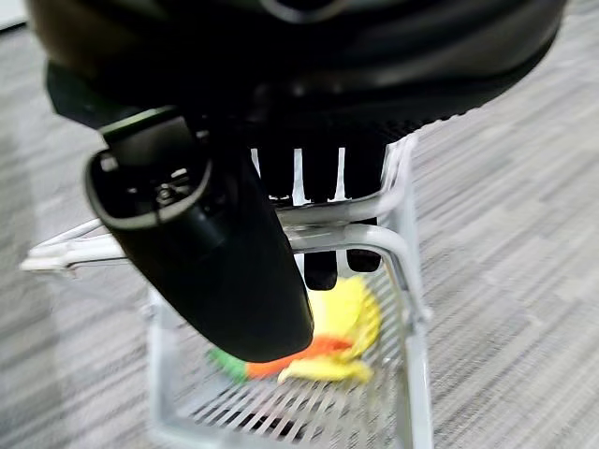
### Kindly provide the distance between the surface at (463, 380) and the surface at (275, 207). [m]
0.613

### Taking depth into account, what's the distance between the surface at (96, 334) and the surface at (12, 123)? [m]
1.000

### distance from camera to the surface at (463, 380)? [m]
0.539

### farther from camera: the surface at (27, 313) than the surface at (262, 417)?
Yes.

